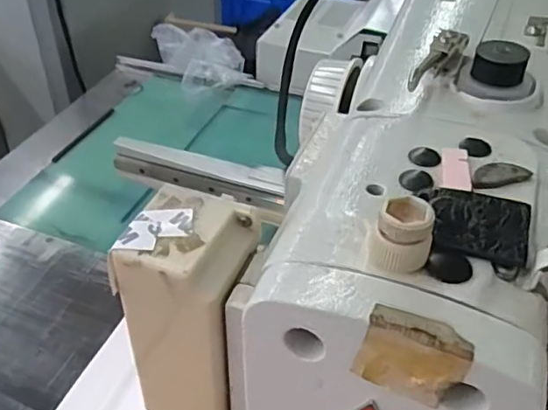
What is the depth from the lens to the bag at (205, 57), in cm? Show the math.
Edges: (153, 27), (260, 83)
Real size across the line of sight ≈ 17.6 cm
Size in the image = sqrt((260 - 153)^2 + (83 - 27)^2) = 121 px
Focal length ≈ 580 px
Depth = focal length * real size / size in the image = 580 * 17.6 / 121 = 84.4 cm
